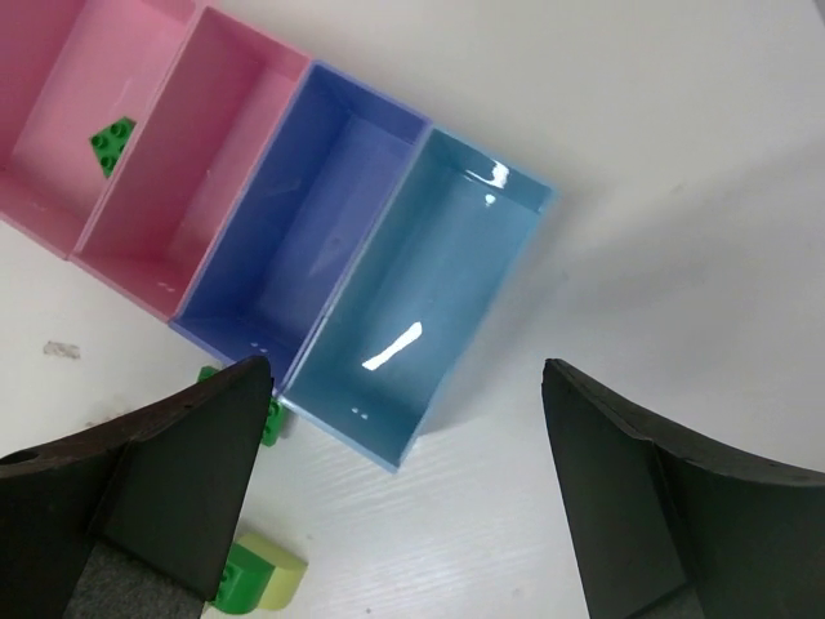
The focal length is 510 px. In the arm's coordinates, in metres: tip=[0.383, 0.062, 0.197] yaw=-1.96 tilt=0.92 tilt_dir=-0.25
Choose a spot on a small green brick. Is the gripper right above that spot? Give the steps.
Small green brick: at (110, 141)
Going straight down, the gripper lands at: (455, 350)
Error right in the image ≈ -0.239 m
Error up in the image ≈ 0.137 m
Image right, in the arm's axes = (cos(yaw), sin(yaw)) = (cos(-1.96), sin(-1.96)) = (-0.379, -0.925)
Image up, in the arm's axes = (-sin(yaw), cos(yaw)) = (0.925, -0.379)
Move = error right × image right + error up × image up = -0.239 × (-0.379, -0.925) + 0.137 × (0.925, -0.379) = (0.217, 0.169) m
New position = tip + move = (0.383, 0.062) + (0.217, 0.169) = (0.600, 0.231) m
Distance to move = √(0.217² + 0.169²) = 0.275 m
Lined up (within 0.02 m)? 0.275 ≥ 0.02, so no
